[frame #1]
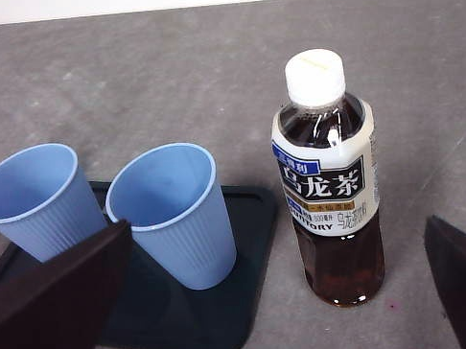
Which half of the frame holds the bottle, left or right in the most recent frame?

right

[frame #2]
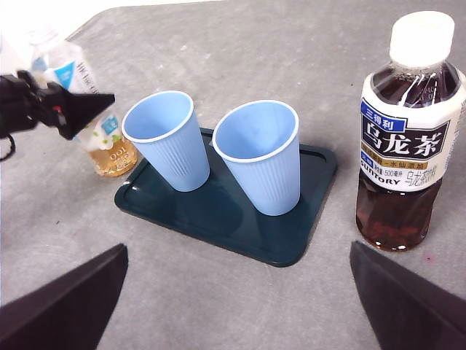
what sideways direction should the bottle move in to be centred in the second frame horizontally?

right

